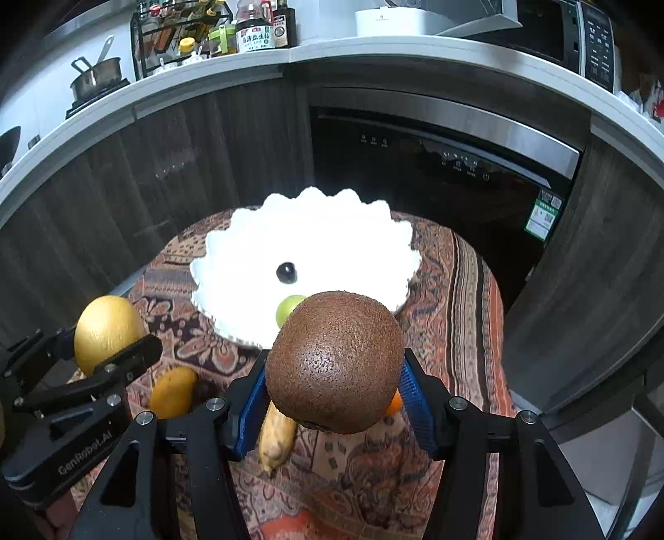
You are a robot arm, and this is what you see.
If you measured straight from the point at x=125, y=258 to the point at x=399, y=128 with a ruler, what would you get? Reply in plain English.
Somewhere around 63.8 cm.
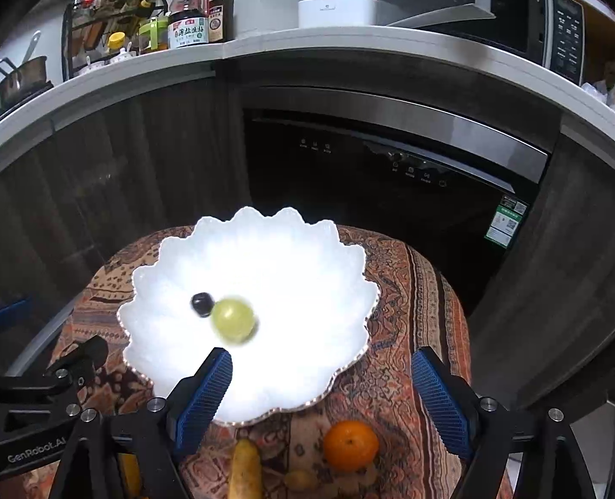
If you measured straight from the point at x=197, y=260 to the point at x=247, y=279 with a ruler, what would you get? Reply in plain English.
Somewhere around 7.4 cm.
